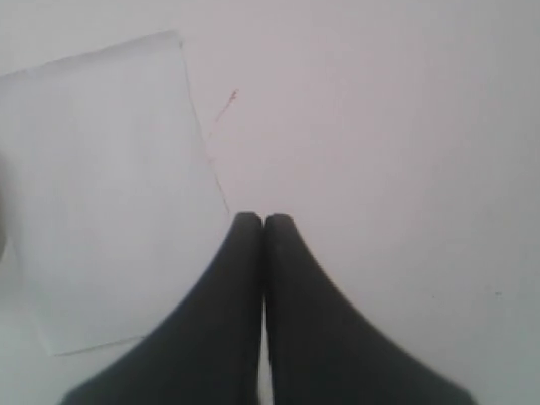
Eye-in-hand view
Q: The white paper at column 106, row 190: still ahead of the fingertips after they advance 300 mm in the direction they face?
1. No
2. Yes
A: 1.
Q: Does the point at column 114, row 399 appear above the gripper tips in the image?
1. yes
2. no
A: 2.
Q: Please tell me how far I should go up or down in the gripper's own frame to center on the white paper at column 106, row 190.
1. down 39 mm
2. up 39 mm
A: 1.
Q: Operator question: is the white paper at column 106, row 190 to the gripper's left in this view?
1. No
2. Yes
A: 2.
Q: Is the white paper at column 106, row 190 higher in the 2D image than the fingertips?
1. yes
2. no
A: 1.
